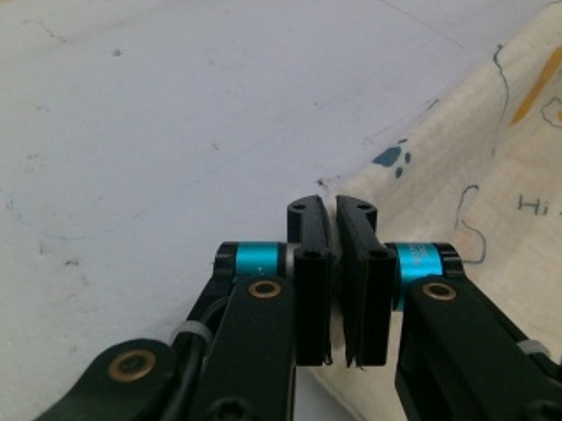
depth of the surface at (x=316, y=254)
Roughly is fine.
81 millimeters
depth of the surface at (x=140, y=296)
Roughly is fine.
149 millimeters
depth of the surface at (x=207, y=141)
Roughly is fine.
199 millimeters
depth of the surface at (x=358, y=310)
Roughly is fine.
81 millimeters
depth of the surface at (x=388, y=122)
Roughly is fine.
217 millimeters
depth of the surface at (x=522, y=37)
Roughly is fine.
189 millimeters
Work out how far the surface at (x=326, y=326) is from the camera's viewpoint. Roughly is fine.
81 millimeters
